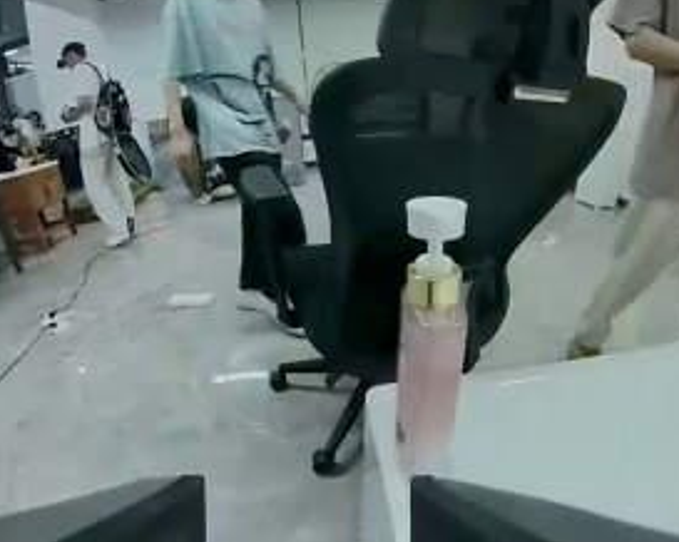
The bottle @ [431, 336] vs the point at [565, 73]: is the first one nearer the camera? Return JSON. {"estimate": true}
